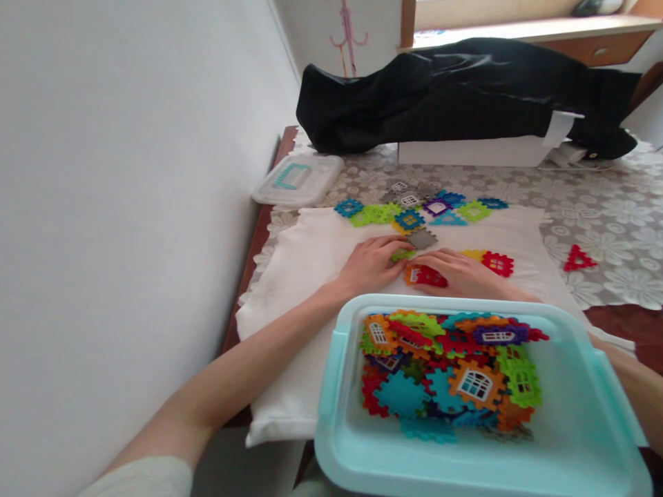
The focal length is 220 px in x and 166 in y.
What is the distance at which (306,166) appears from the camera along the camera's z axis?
2.004 feet

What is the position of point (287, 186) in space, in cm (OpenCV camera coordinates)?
(-10.6, -20.6, 57.2)

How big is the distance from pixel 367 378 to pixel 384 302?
5.65 inches

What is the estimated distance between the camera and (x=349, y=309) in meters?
0.234

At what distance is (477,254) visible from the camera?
354 millimetres

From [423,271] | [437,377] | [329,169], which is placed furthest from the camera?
[329,169]

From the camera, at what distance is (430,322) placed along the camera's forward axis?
0.225 metres

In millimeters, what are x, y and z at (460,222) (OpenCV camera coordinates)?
(261, -69, 402)

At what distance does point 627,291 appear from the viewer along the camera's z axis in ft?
0.874

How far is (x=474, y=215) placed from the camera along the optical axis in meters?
0.390

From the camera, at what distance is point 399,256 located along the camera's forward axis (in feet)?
1.279

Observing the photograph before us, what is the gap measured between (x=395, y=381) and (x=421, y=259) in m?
0.207

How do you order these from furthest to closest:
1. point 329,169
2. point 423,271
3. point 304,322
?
point 329,169, point 423,271, point 304,322

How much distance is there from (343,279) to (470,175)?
0.462 m

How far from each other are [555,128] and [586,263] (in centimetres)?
33.4

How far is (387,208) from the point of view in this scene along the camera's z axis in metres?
0.438

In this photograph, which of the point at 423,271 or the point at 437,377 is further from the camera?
the point at 423,271

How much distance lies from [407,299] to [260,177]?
585mm

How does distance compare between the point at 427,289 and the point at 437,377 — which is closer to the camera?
the point at 437,377

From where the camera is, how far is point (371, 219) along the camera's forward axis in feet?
1.433

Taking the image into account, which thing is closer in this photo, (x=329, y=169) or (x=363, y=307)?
(x=363, y=307)

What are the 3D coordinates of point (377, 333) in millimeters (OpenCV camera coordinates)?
(58, 138, 266)

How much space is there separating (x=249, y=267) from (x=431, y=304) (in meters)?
0.359
